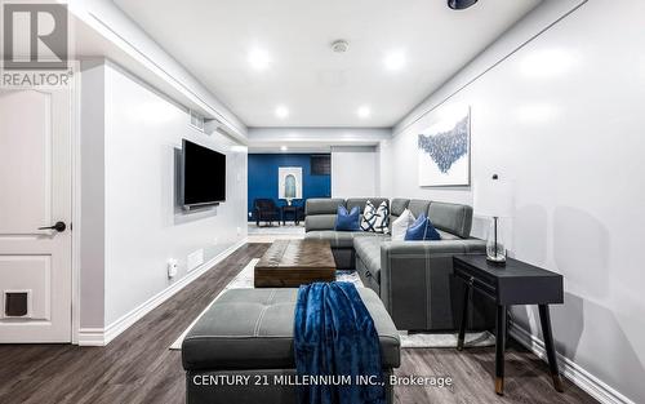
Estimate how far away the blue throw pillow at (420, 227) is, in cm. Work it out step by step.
Edge pixels: (404, 237), (441, 237)
Physical size ≈ 33.0 cm
Apparent size = 441 − 404 = 37 px
Focal length ≈ 290 px
Distance = focal length × physical size / apparent size = 290 × 33.0 / 37 = 258.6 cm
